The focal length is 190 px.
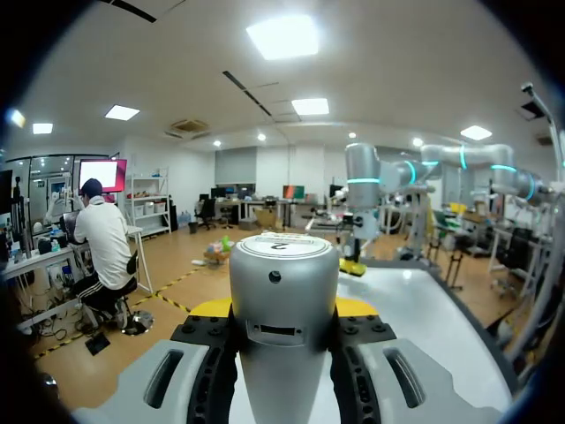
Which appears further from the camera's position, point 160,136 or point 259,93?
point 160,136

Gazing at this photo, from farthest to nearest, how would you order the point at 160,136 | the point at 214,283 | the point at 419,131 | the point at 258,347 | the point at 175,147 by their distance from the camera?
the point at 175,147, the point at 160,136, the point at 419,131, the point at 214,283, the point at 258,347

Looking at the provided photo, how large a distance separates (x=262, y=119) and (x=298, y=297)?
4173 millimetres

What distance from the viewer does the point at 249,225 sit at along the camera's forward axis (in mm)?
4856

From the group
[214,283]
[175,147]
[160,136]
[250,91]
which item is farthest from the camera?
[175,147]

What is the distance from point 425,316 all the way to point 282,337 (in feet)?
1.70

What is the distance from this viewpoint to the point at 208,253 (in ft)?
8.29

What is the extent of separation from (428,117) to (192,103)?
4.31m

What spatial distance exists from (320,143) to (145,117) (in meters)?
4.39

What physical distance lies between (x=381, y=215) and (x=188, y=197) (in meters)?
5.56

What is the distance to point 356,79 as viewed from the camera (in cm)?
192.1

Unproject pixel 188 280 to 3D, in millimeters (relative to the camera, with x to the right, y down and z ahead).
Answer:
(-1226, 772, 2013)

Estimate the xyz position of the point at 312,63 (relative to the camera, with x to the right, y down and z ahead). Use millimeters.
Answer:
(301, -1864, 1656)

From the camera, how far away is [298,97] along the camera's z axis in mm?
2635

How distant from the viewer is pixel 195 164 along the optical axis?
5.21 meters

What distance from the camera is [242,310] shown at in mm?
74

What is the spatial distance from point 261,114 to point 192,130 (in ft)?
6.00

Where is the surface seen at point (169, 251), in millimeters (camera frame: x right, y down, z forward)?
(-2185, 608, 2942)

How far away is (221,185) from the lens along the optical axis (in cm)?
589.1

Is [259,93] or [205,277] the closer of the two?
[205,277]

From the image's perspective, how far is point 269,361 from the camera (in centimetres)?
7.0

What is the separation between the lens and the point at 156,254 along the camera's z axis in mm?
2684

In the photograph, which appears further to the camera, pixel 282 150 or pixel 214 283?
pixel 282 150
